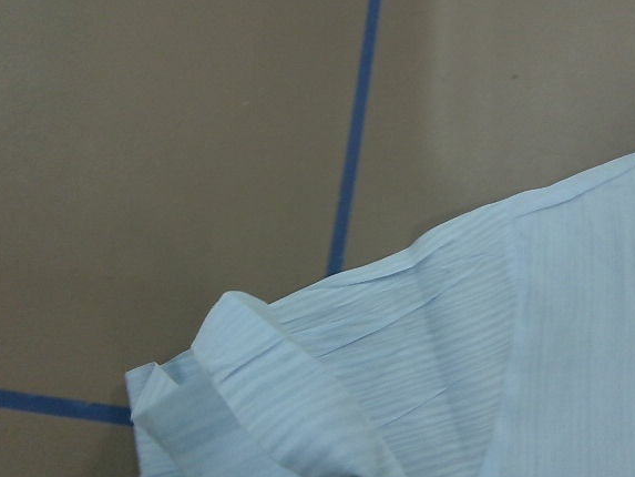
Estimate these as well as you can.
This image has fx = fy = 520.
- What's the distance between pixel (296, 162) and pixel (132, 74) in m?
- About 0.131 meters.
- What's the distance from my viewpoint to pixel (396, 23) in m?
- About 0.411 meters.
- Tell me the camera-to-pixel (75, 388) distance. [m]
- About 0.307 meters.
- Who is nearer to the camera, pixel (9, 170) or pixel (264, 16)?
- Pixel (9, 170).
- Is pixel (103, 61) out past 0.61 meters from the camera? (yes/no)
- No.
